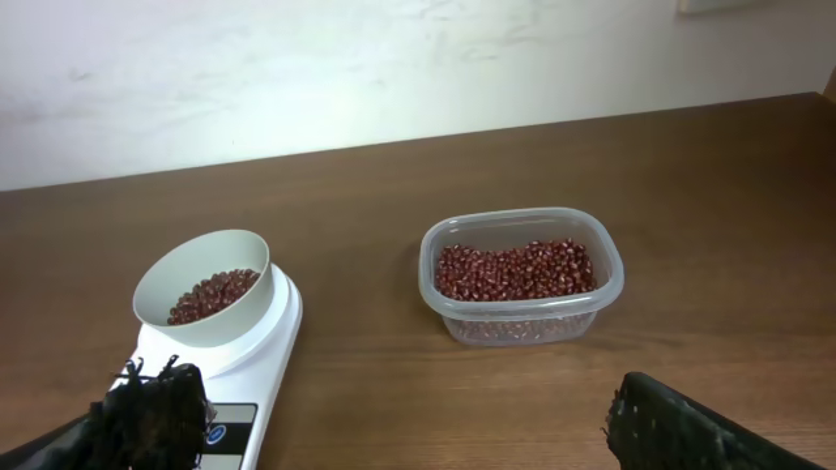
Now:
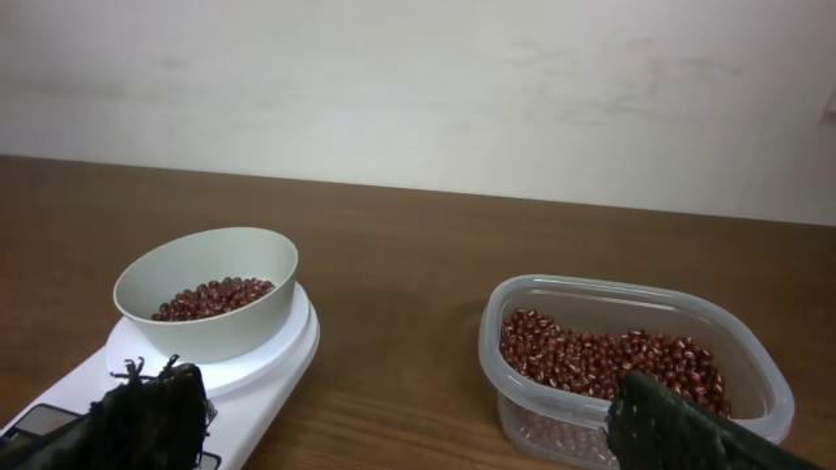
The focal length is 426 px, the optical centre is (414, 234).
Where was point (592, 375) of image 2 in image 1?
[505, 282]
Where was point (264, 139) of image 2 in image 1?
[198, 130]
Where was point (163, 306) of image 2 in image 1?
[172, 310]
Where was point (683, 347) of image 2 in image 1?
[566, 246]
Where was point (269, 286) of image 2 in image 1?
[251, 273]
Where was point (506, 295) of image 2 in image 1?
[433, 239]
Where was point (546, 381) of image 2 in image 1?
[471, 296]
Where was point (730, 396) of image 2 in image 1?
[594, 273]
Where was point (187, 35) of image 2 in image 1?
[88, 46]
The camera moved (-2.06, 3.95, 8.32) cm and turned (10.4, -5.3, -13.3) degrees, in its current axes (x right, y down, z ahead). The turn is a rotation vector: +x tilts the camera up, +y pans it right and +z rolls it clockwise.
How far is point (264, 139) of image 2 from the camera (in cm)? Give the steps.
Same point in image 1: (198, 130)
Lens distortion: small
Corrected for the turn = (198, 130) rotated by (-10.4, 5.3, 13.3) degrees = (270, 172)
Shift in y = 172 − 139 = 33 px
Pixels from centre = 172 − 234 = -62 px
Depth = (focal length × move down − pixels from centre × move ahead) / shift = (426 × 3.95 − (-62) × 8.32) / 33 = (1682.7 − (-515.84)) / 33 = 2198.54 / 33 = 66.6 cm
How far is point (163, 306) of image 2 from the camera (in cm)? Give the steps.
Same point in image 1: (172, 310)
Lens distortion: small
Corrected for the turn = (172, 310) rotated by (-10.4, 5.3, 13.3) degrees = (194, 333)
Shift in x = 194 − 163 = 31 px
Pixels from centre = 194 − 414 = -220 px
Depth = (focal length × move right − pixels from centre × move ahead) / shift = (426 × (-2.06) − (-220) × 8.32) / 31 = (-877.56 − (-1830.4)) / 31 = 952.84 / 31 = 30.7 cm
